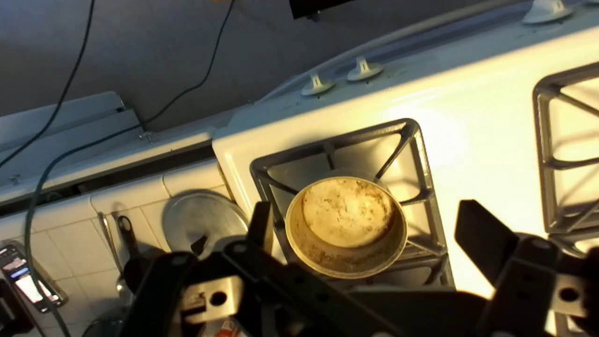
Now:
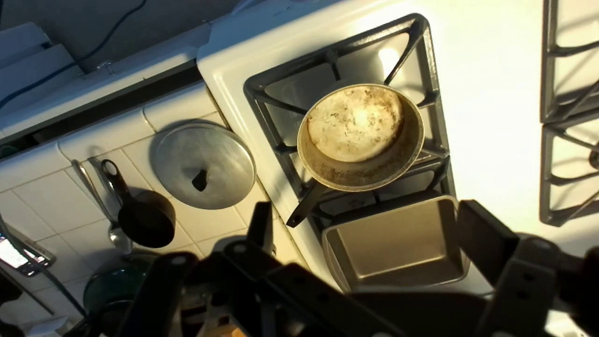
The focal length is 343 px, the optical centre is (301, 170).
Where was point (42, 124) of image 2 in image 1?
[85, 178]
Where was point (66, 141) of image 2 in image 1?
[98, 195]
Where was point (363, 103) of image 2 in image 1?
[355, 193]
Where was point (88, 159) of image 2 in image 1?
[111, 213]
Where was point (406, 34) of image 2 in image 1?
[398, 135]
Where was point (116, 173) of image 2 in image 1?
[129, 229]
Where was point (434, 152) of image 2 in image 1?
[429, 249]
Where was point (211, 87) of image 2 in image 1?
[221, 164]
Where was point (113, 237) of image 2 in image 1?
[119, 287]
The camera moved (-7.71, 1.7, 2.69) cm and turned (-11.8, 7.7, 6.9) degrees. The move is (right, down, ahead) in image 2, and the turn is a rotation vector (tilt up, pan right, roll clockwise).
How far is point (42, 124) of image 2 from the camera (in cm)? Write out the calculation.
Same point in image 1: (85, 178)
Lens distortion: small
Without the rotation = (85, 178) rotated by (11.8, -7.7, -6.9) degrees = (10, 136)
Parallax in x = 10 − 42 = -32 px
Pixels from centre = 10 − 301 = -291 px
Depth = (focal length × move right − pixels from centre × move ahead) ÷ parallax = (343 × (-7.71) − (-291) × 2.69) ÷ (-32) = (-2644.53 − (-782.79)) ÷ (-32) = -1861.74 ÷ (-32) = 58.2 cm
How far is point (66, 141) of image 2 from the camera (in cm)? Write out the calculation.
Same point in image 1: (98, 195)
Lens distortion: small
Without the rotation = (98, 195) rotated by (11.8, -7.7, -6.9) degrees = (31, 153)
Parallax in x = 31 − 66 = -35 px
Pixels from centre = 31 − 301 = -270 px
Depth = (focal length × move right − pixels from centre × move ahead) ÷ parallax = (343 × (-7.71) − (-270) × 2.69) ÷ (-35) = (-2644.53 − (-726.3)) ÷ (-35) = -1918.23 ÷ (-35) = 54.8 cm
